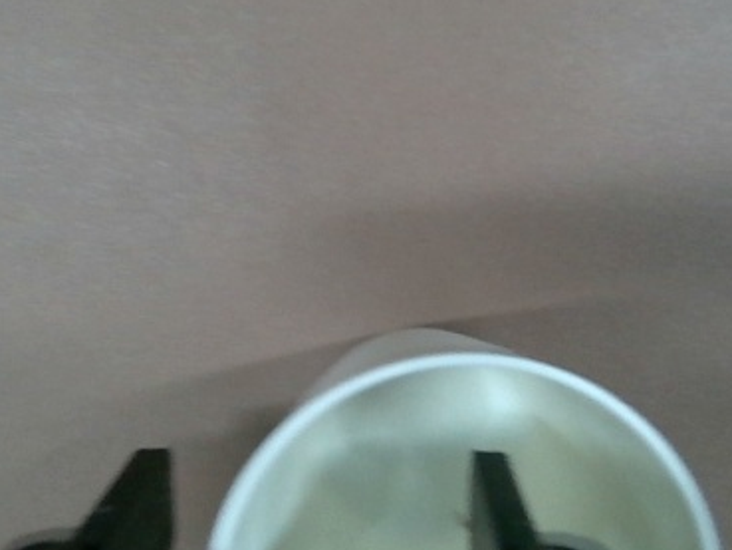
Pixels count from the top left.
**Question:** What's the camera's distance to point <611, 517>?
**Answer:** Approx. 0.160 metres

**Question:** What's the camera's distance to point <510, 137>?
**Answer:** Approx. 0.192 metres

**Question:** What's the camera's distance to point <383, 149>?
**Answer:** Approx. 0.192 metres

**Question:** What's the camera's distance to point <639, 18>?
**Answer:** Approx. 0.189 metres

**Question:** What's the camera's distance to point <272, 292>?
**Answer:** Approx. 0.195 metres

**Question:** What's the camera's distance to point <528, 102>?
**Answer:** Approx. 0.191 metres

